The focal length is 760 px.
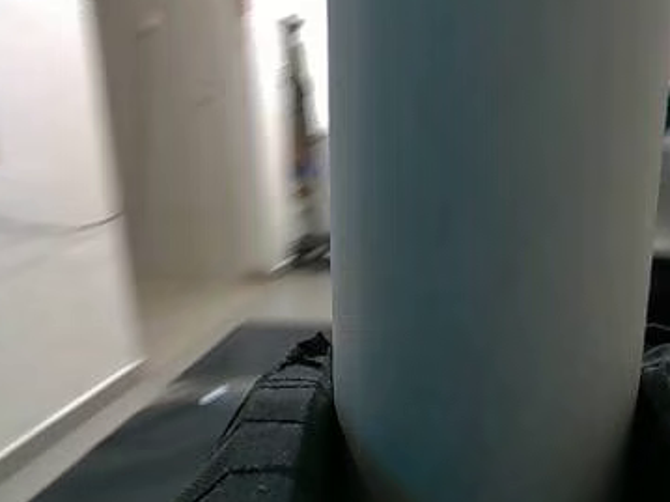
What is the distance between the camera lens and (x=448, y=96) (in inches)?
2.52

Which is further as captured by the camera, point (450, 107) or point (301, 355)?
point (301, 355)

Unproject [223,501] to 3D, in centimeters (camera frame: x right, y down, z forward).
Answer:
(-1.0, 2.2, 6.6)

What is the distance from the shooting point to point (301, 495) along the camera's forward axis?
0.221ft

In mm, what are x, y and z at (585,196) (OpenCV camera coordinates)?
(22, -5, 65)

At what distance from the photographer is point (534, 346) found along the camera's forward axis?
0.220 feet

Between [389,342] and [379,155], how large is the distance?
0.017 meters

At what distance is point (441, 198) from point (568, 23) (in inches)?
0.71

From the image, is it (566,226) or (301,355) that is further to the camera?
(301,355)

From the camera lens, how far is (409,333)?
70 millimetres

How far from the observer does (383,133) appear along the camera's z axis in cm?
6.8

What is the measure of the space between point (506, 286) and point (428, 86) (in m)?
0.019

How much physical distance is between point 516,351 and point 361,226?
1.8 centimetres

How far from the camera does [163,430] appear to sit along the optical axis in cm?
71.5

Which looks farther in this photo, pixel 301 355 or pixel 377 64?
pixel 301 355

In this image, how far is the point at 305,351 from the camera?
94 millimetres

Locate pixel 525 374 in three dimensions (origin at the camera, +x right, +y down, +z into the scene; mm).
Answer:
(18, 11, 68)

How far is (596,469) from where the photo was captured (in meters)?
0.073

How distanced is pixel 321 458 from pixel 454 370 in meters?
0.018

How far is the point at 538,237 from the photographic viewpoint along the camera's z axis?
65 millimetres
